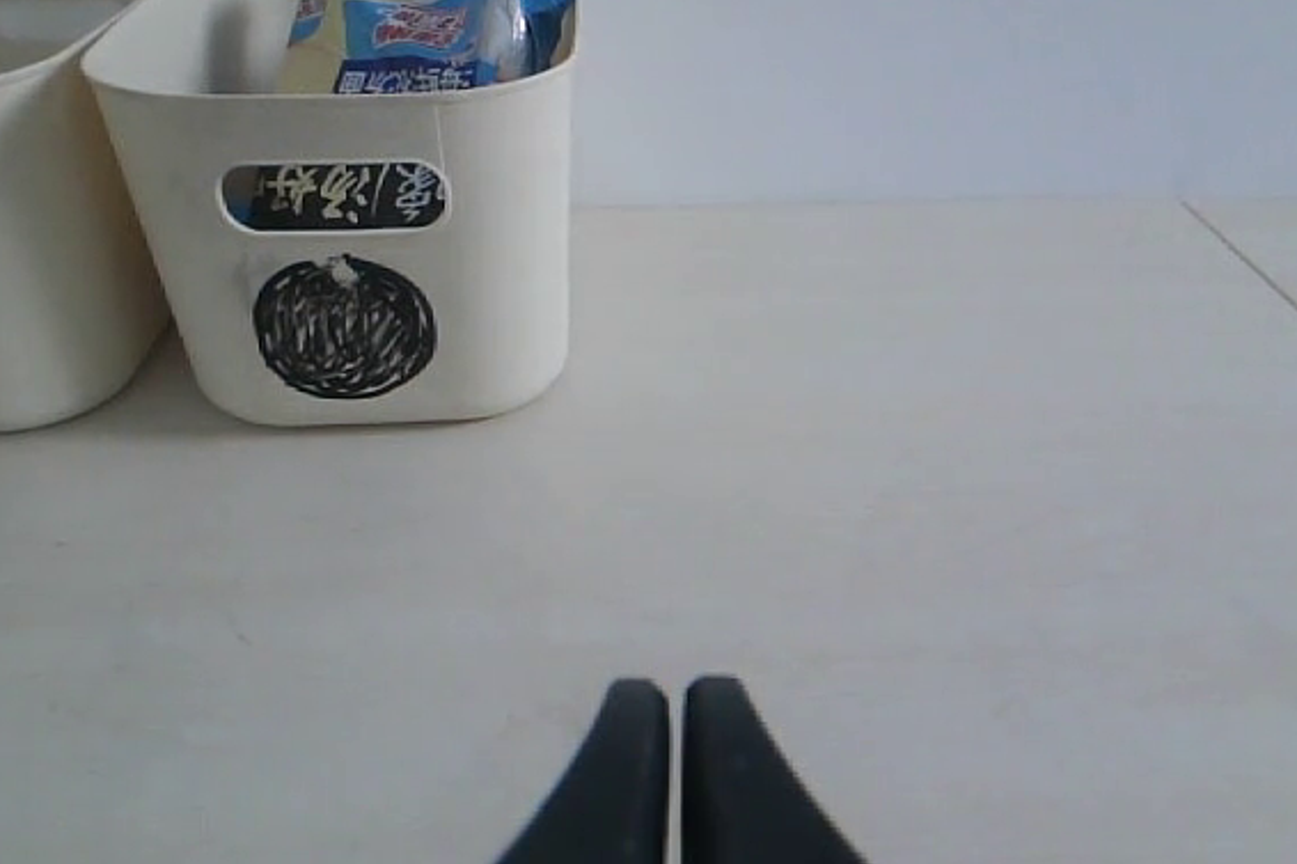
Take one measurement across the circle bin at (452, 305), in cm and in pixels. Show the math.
Physical size ≈ 15.6 cm
Edge pixels: (131, 189), (569, 189)
Size in the image = 569 − 131 = 438 px
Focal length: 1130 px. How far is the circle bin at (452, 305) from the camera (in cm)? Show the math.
Depth = focal length × physical size / size in the image = 1130 × 15.6 / 438 = 40.2 cm
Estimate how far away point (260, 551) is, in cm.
40.5
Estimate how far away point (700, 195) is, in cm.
66.3
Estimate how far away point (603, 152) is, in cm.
64.6
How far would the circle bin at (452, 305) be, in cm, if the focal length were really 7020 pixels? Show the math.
Depth = focal length × physical size / size in the image = 7020 × 15.6 / 438 = 250.0 cm
